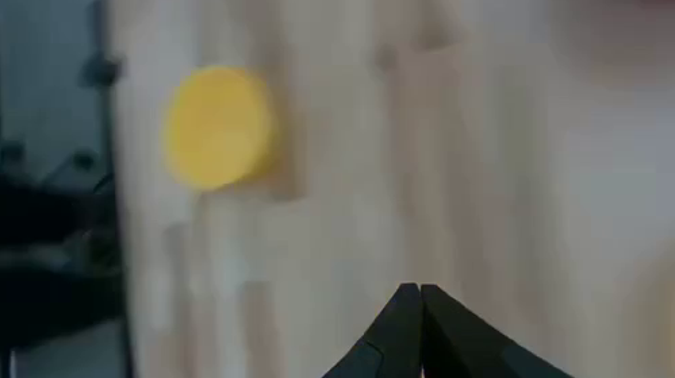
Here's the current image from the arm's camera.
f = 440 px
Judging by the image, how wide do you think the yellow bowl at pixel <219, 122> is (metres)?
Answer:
0.117 metres
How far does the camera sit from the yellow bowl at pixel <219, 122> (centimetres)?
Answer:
44.2 centimetres
